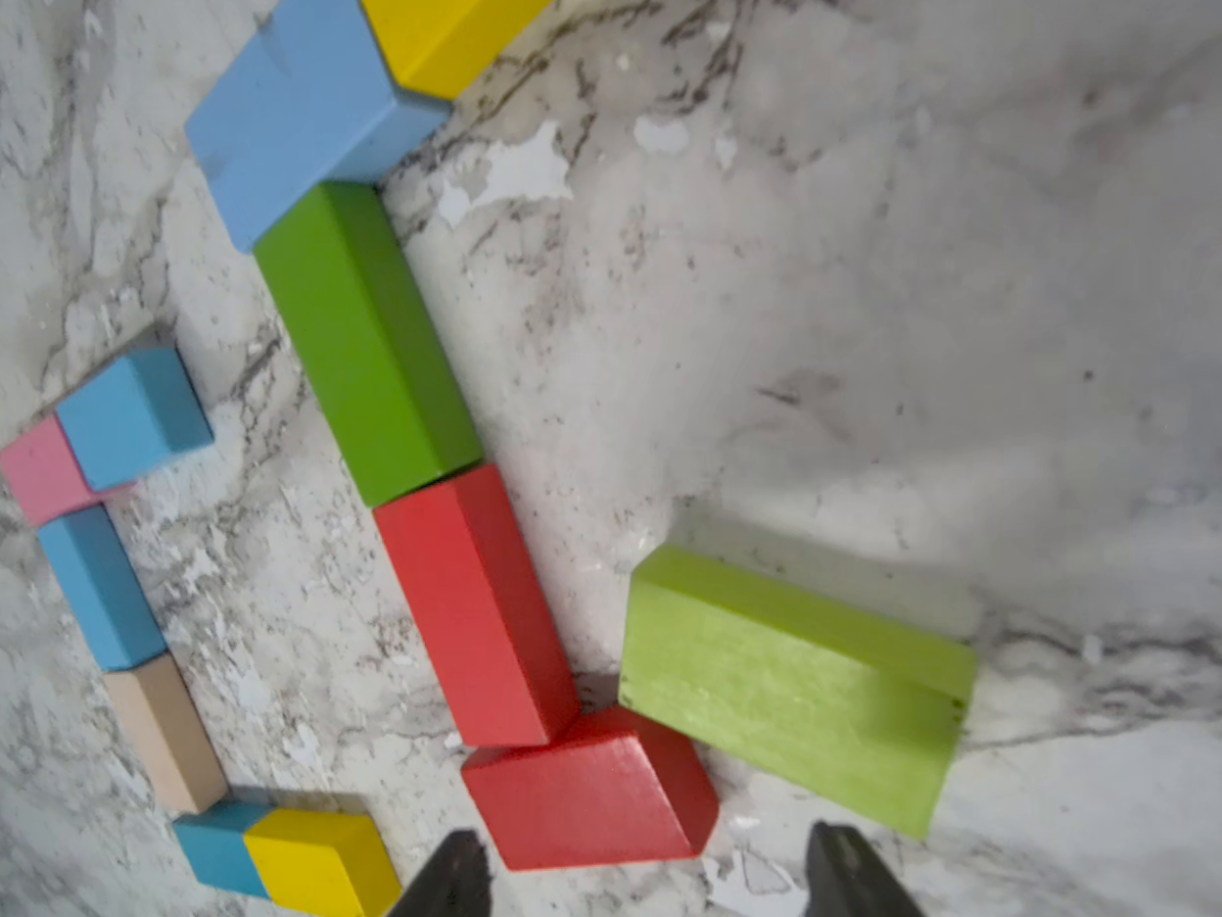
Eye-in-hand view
The breadth of the red block at pixel (478, 607) is about 3.1 cm.
The distance between the camera and the light green block at pixel (791, 687) comes out to 11.5 cm.
Measured end to end, the red block at pixel (478, 607) is approximately 6.0 cm.
Measured from the camera, the red block at pixel (478, 607) is 14.7 cm away.
Taking depth into account, the red block at pixel (478, 607) and the light green block at pixel (791, 687) are 7.0 cm apart.
